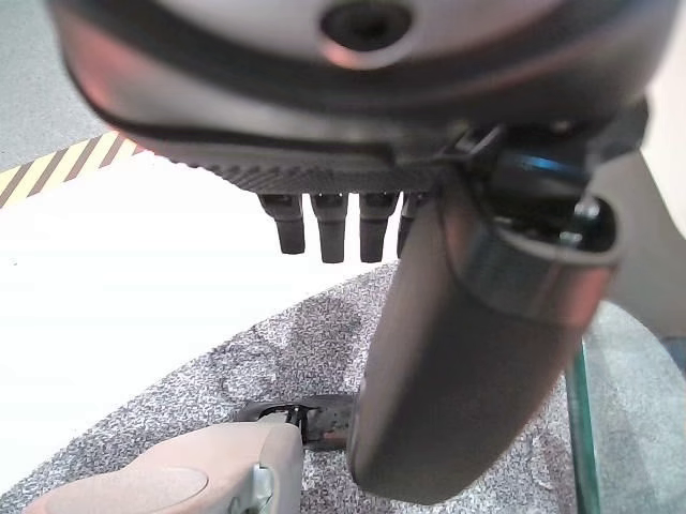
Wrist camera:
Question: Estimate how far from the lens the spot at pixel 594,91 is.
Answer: Approximately 1.9 inches.

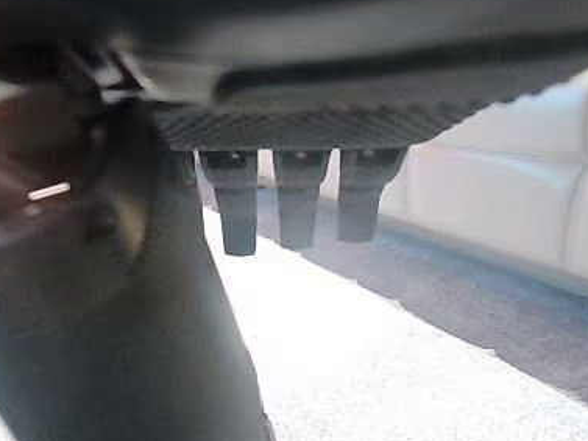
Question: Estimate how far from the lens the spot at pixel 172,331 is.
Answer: Approximately 2.3 inches.

